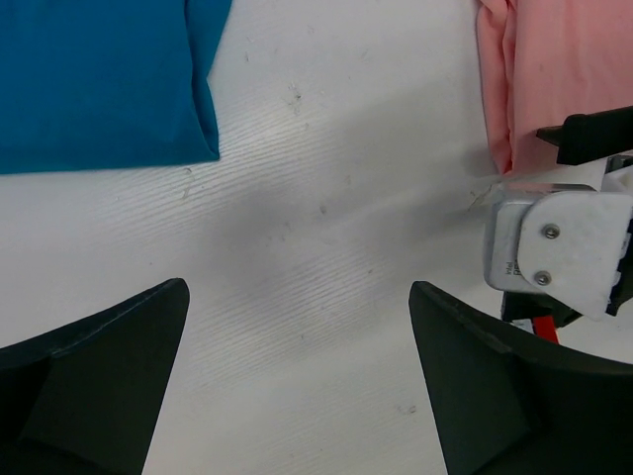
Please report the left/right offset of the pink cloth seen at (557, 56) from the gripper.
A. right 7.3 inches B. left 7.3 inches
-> A
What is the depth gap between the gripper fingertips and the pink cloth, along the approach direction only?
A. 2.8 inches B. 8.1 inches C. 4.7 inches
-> B
